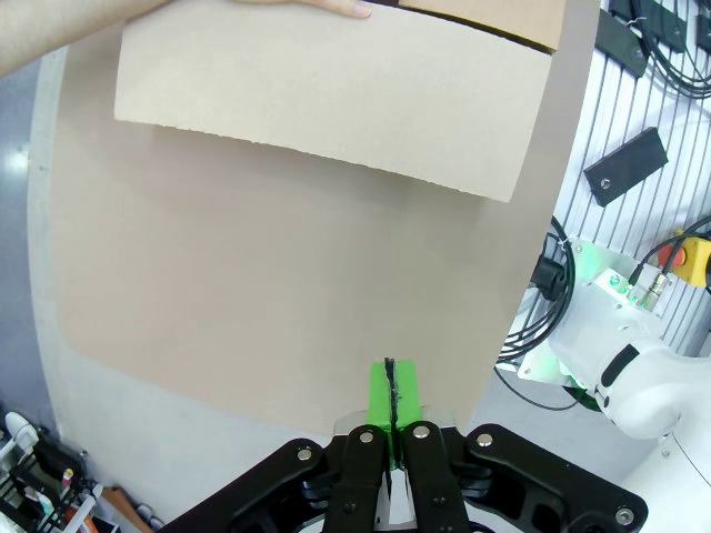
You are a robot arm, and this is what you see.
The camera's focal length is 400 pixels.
**Give me the range from the camera to the spot at pixel x=541, y=301.**
547mm.

**Which one is more in the foreground, the spot at pixel x=378, y=32 or the spot at pixel x=306, y=289?**
The spot at pixel x=378, y=32.

**For this image, determine the depth of the spot at pixel x=20, y=163.**
1353mm.

**How far is it from the spot at pixel x=13, y=168 over to the spot at pixel x=20, y=163?**
62mm.

**How much farther off is the spot at pixel x=13, y=168 than the spot at pixel x=668, y=234?**
848mm.

**If you stretched a string from the spot at pixel x=414, y=463 straight to the spot at pixel x=378, y=32, how long would it be?**
262mm.

**distance camera the spot at pixel x=414, y=463**
93mm.

